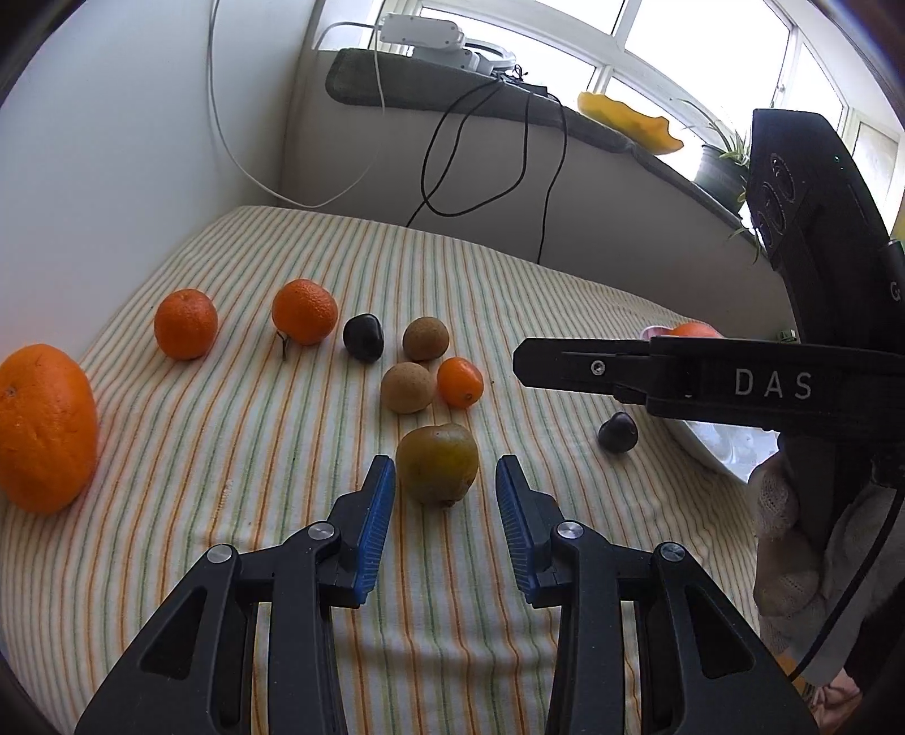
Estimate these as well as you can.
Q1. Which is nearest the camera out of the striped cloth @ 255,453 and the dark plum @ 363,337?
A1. striped cloth

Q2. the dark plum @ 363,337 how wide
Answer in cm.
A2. 2.2

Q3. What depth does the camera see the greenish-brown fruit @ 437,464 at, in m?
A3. 0.123

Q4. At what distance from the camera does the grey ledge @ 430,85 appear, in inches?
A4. 12.7

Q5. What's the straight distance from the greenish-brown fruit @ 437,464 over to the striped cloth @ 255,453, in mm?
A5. 77

